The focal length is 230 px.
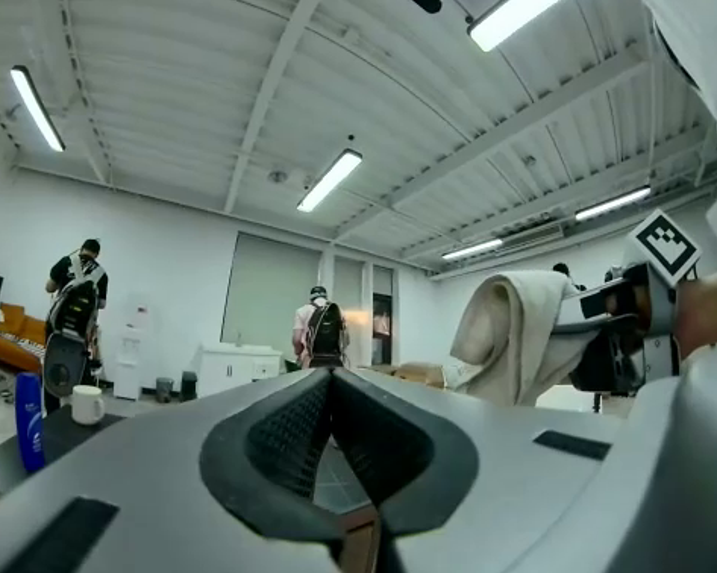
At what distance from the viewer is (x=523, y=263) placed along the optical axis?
433.8 centimetres

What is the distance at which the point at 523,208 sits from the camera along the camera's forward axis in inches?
124.09

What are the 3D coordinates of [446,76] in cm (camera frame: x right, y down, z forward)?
(75.1, -162.0, 133.2)

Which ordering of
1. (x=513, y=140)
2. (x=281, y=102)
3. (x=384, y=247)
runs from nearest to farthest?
(x=281, y=102) < (x=513, y=140) < (x=384, y=247)

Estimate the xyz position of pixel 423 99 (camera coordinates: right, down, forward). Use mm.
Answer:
(604, -1573, 1562)

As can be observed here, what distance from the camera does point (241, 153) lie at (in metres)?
1.91

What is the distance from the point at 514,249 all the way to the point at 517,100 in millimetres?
3336

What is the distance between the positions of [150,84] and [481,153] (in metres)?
3.23

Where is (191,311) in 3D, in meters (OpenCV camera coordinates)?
(-2.390, 0.421, 2.817)

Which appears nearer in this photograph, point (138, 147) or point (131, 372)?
point (138, 147)

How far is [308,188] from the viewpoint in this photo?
2.88 meters

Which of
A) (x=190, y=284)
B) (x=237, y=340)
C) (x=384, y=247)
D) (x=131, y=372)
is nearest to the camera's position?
(x=131, y=372)

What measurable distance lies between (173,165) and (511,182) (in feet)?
14.80

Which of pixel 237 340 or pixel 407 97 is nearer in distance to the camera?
pixel 407 97

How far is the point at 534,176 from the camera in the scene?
8.083ft

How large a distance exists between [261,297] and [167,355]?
167.7 centimetres

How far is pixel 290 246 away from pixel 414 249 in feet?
8.73

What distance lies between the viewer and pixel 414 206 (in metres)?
3.40

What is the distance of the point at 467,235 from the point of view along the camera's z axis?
157.88 inches

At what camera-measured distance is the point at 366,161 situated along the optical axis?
239.3 centimetres

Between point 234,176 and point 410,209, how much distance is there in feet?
8.53

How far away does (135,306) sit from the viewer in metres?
2.30

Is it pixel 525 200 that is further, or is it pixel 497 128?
pixel 525 200
